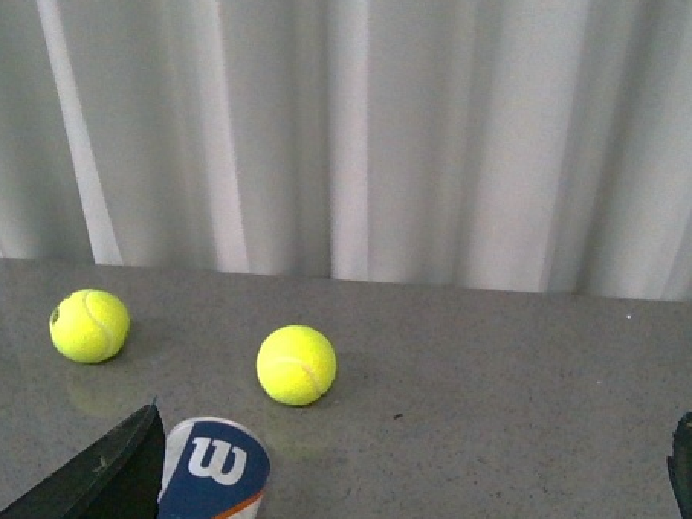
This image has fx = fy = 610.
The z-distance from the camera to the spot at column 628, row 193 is 27 inches.
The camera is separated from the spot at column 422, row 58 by 24 inches.
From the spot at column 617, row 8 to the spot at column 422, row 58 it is 8 inches.
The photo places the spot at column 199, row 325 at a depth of 25 inches.
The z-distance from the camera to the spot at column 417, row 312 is 26 inches.
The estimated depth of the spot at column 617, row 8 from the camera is 23 inches.
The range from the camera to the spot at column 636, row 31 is 24 inches.
